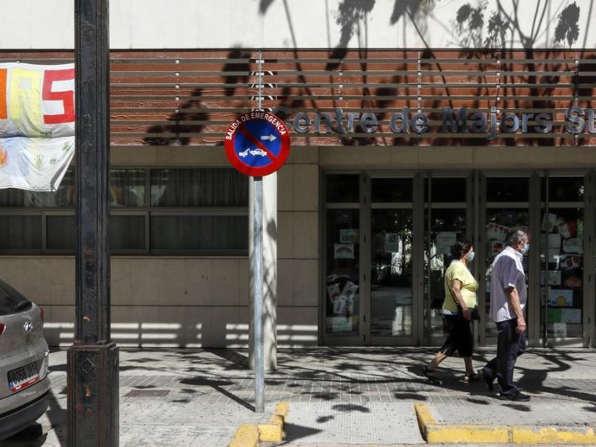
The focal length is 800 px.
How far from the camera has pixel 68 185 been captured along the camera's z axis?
1248cm

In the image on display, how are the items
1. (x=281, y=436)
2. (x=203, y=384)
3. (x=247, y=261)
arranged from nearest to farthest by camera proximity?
(x=281, y=436)
(x=203, y=384)
(x=247, y=261)

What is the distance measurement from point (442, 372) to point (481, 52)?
423cm

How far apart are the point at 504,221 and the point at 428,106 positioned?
290 centimetres

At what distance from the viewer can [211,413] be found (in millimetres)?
8000

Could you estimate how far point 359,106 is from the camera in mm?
10459

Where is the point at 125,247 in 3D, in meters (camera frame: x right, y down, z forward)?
(-2.66, 0.38, 12.46)

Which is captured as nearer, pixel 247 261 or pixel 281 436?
pixel 281 436

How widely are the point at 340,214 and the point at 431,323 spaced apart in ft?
7.29

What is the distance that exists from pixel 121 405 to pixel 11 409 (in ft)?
8.92

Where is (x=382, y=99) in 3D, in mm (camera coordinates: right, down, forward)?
(1105, -1612, 10442)

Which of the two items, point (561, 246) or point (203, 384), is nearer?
point (203, 384)

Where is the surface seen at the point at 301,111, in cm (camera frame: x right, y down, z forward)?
(5, -145, 1042)

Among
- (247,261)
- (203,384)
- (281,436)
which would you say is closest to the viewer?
(281,436)

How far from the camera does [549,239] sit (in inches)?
485

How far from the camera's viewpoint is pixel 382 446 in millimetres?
7116

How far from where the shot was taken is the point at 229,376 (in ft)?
33.0

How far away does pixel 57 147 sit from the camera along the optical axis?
10254 mm

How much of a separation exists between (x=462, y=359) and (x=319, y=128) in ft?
13.3

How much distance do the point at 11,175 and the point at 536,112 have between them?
266 inches

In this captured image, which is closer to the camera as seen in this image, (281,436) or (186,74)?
(281,436)

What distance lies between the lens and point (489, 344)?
12448 millimetres

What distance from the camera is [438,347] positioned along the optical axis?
12.3m
